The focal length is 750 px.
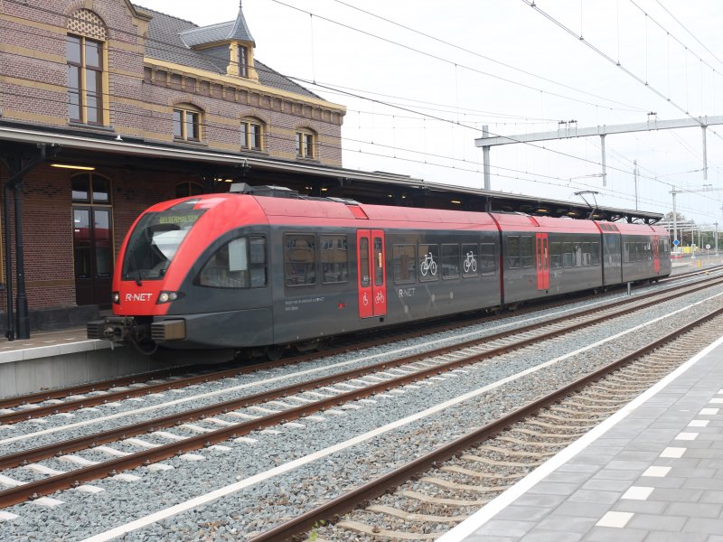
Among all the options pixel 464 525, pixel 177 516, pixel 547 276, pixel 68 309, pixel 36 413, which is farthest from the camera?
pixel 547 276

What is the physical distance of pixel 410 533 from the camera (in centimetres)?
518

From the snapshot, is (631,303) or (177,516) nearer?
(177,516)

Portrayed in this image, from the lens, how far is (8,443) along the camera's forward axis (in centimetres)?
826

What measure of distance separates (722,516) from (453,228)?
14.2m

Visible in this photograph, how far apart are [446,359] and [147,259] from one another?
5.50m

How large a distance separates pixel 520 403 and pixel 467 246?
32.7ft

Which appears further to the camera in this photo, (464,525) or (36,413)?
(36,413)

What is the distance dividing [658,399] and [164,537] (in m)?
5.93

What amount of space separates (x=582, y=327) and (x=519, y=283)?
4434mm

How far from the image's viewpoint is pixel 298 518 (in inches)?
201

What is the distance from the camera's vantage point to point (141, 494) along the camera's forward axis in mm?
6238

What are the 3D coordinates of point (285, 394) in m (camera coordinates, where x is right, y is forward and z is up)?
(-1.06, 10.44, -1.71)

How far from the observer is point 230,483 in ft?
21.4

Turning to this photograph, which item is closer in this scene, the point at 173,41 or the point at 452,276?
the point at 452,276

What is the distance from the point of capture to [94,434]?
7.98 meters

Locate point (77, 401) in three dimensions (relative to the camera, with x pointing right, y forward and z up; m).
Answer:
(-3.82, 10.12, -1.76)

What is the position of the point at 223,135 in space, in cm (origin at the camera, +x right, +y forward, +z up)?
(-465, 2538, 456)

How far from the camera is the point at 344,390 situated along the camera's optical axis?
1080cm

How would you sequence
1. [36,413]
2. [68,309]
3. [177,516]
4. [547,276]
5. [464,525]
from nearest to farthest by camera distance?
[464,525] → [177,516] → [36,413] → [68,309] → [547,276]

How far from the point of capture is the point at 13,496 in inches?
239

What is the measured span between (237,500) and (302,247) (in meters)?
7.90

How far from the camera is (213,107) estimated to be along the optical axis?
25.1 metres
